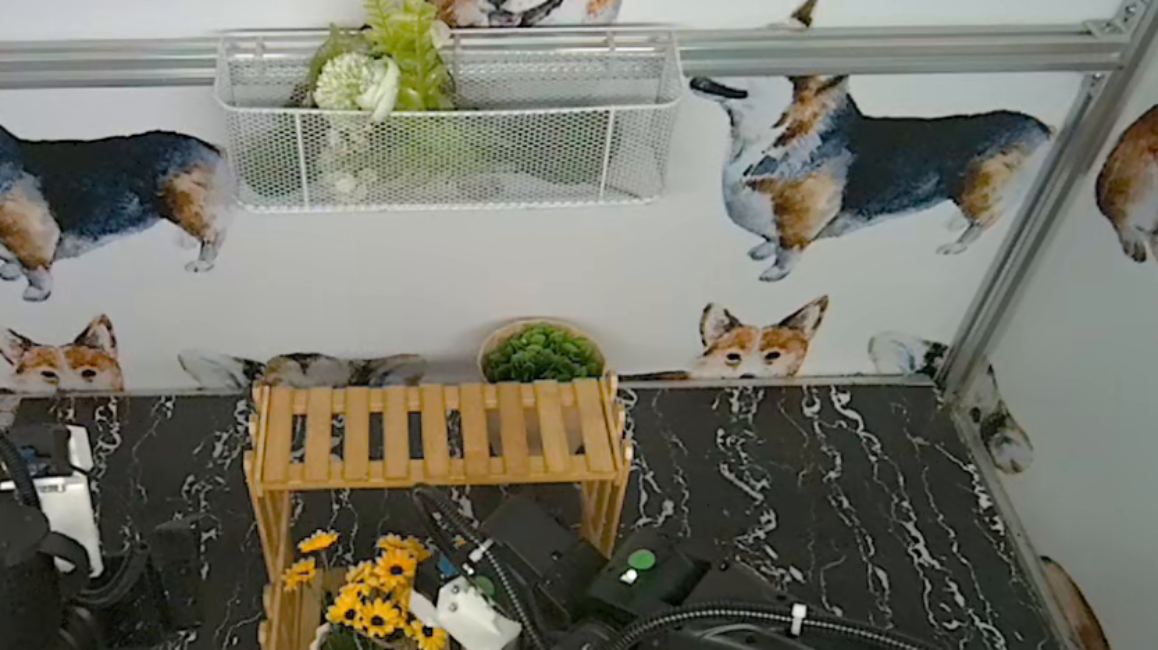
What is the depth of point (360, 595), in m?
0.849
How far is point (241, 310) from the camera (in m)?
1.194
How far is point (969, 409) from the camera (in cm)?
127.2
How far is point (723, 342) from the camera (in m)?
1.246
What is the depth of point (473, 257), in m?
1.138
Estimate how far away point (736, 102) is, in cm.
101.3
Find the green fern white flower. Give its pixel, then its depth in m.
(382, 65), 0.831 m
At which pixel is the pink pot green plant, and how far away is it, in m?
(526, 349), 1.112 m
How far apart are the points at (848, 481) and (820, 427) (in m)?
0.080
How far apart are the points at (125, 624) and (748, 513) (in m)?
0.731
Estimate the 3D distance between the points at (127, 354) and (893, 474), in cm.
89.3
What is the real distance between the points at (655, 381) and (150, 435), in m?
0.610
